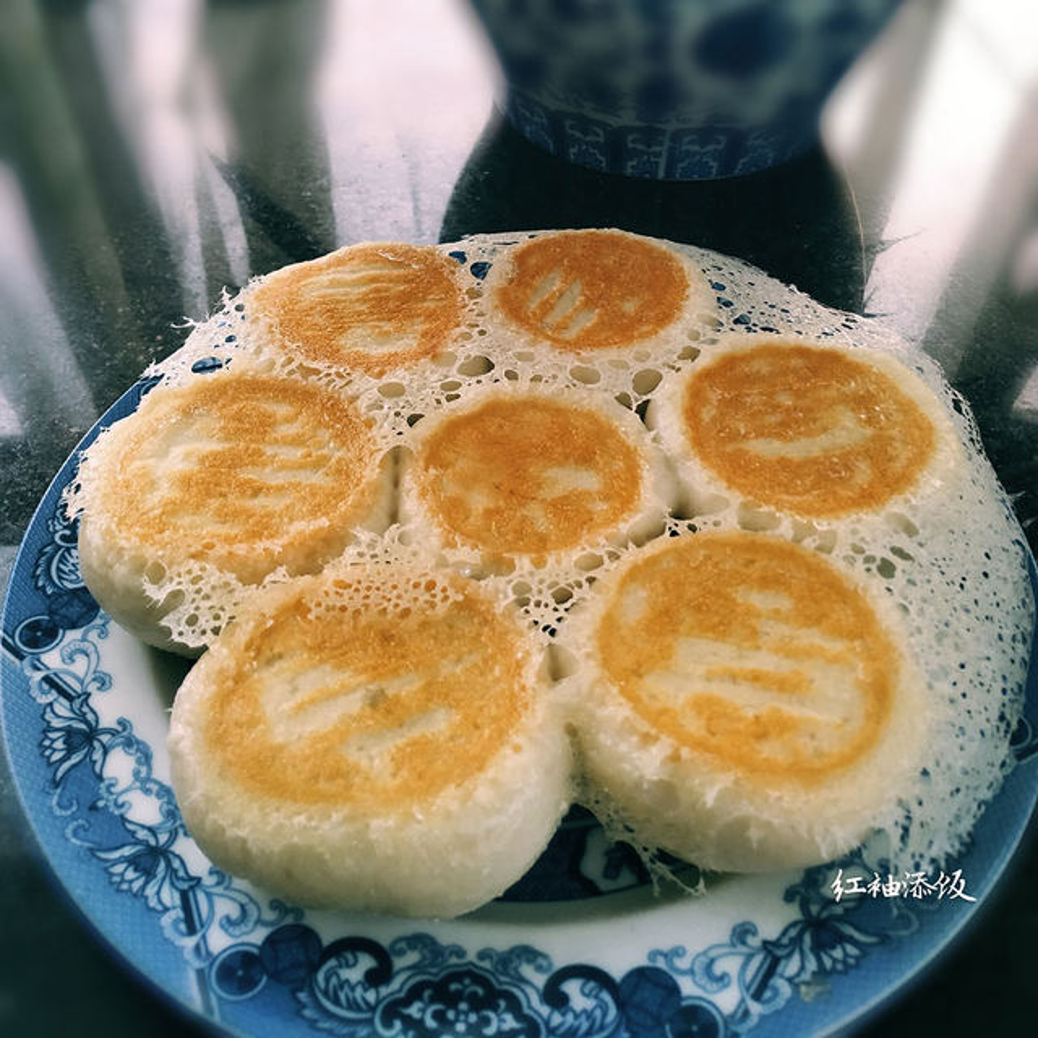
Q1. Camera distance of the pan-fried bun located at x=373, y=743? Tell me briefly.
A1. Depth: 0.306m.

Q2. Check whether the pan-fried bun located at x=373, y=743 measures more than 0.05m from side to side.
A2. yep

Q3. how far is it the cluster of buns located at x=558, y=568 to the pan-fried bun located at x=373, y=743
Tell me briefly.
A3. Somewhere around 0.057m.

Q4. Length of the cluster of buns? Tell me briefly.
A4. Around 0.204m, longest side.

